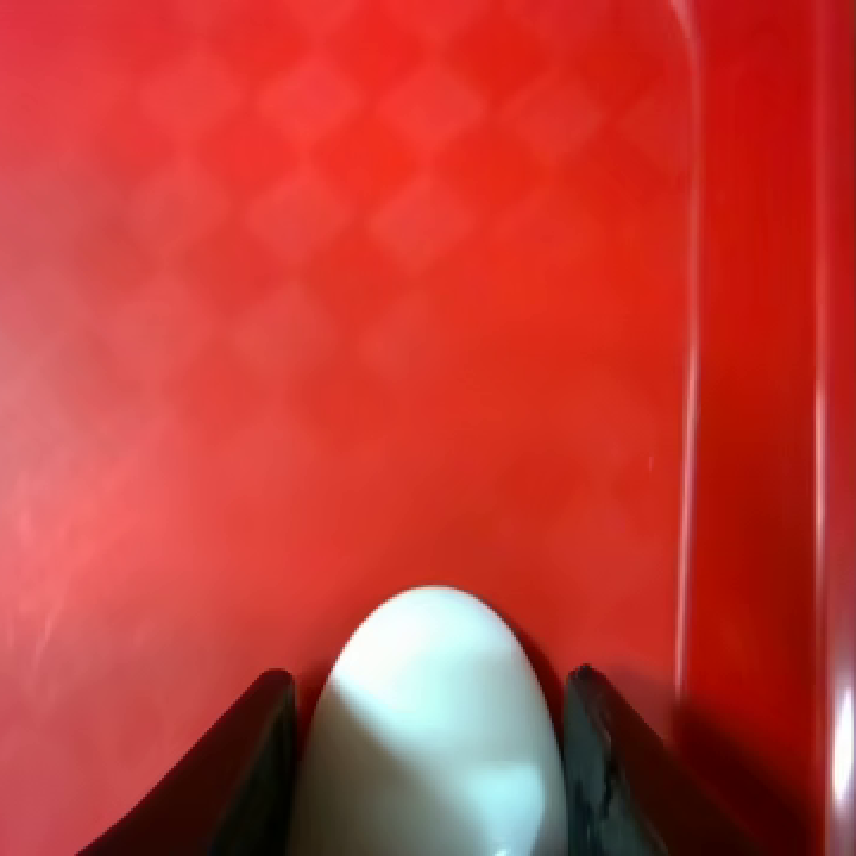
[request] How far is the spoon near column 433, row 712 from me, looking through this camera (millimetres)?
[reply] 90 mm
